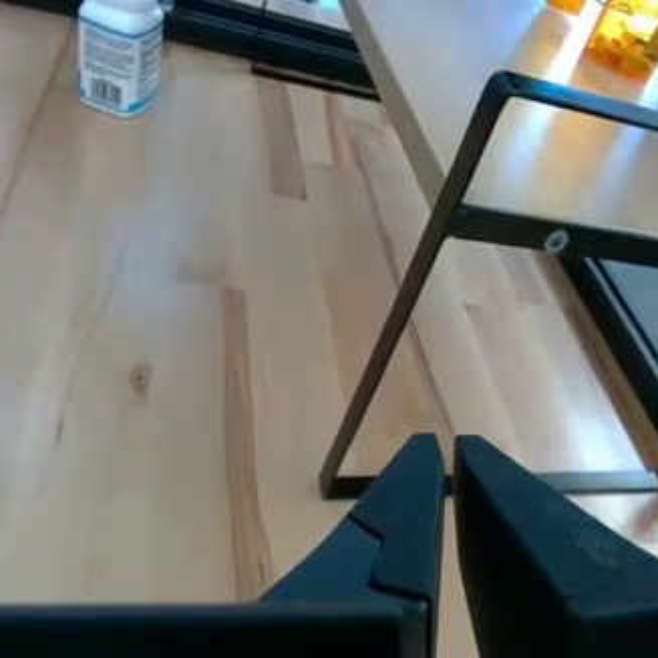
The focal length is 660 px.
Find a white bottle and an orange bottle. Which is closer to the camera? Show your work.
White bottle: pixel (117, 47), depth ≈ 39.1 cm
Orange bottle: pixel (632, 37), depth ≈ 32.7 cm
Comparison: 32.7 < 39.1
Answer: orange bottle
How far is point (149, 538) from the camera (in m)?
0.23
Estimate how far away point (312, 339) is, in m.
0.34
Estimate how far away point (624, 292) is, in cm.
43.2
